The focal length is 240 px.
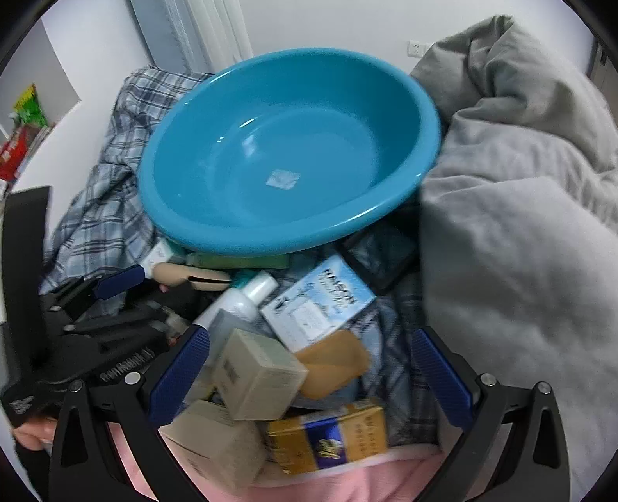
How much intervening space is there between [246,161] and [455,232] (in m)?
0.285

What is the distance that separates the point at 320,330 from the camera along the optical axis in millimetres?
191

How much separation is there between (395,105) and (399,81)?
0.109ft

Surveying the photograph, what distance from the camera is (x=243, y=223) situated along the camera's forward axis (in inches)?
10.73

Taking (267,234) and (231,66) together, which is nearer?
(267,234)

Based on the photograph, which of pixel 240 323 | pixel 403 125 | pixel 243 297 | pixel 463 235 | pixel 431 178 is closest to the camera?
pixel 463 235

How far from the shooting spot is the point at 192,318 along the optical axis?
211 millimetres

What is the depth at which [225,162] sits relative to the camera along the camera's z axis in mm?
317

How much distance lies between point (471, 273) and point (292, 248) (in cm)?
11.4

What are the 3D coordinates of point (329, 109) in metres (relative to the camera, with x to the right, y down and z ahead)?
(0.032, -0.222, 0.331)

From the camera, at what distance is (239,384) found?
0.447 ft

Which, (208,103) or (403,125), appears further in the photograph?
(208,103)

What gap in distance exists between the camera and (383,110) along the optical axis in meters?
0.266

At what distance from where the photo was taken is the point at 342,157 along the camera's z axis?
0.295m

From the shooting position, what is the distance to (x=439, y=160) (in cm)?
16.7

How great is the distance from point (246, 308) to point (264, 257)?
0.064 m

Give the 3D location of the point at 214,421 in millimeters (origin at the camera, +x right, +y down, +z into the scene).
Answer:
(-73, 130, 139)

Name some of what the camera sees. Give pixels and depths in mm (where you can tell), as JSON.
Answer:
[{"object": "yellow-and-blue box", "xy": [330, 434], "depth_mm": 134}, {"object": "beige box", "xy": [259, 372], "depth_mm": 132}, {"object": "grey duvet", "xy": [525, 251]}, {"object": "orange bar", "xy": [333, 364], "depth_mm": 174}]
